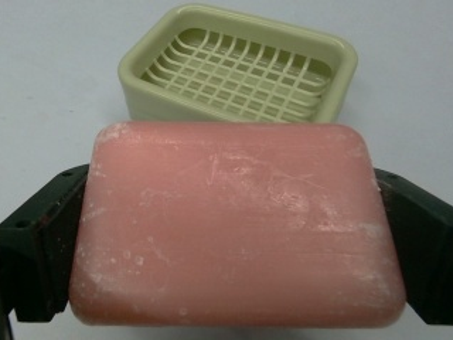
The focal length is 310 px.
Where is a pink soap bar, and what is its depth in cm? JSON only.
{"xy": [235, 235], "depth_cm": 6.6}
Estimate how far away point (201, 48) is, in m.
0.21
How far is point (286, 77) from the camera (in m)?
0.18
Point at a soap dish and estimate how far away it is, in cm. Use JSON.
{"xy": [222, 65], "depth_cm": 19.4}
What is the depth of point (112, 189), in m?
0.07
